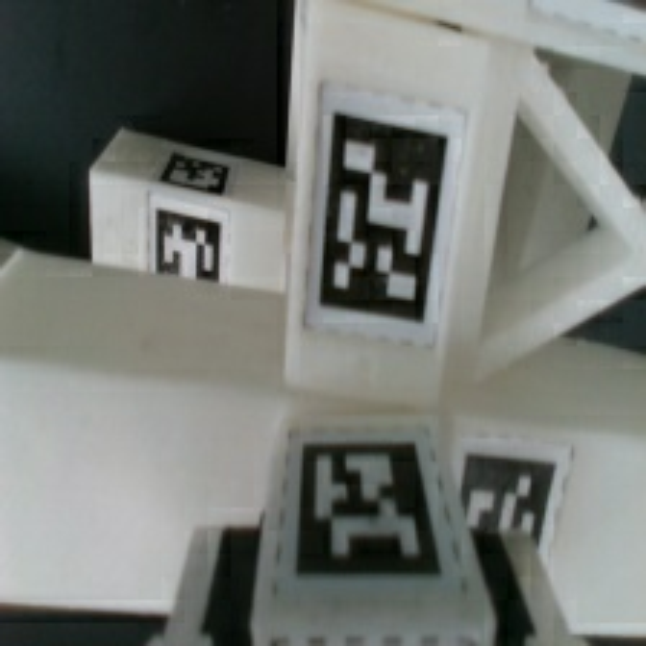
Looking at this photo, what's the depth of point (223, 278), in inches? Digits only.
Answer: 6.0
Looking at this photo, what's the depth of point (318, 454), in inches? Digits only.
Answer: 2.9
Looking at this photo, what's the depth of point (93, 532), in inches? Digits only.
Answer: 3.4
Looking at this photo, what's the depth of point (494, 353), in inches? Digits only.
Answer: 3.7
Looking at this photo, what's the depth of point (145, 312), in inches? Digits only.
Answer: 3.7
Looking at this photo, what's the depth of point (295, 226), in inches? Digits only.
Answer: 3.1
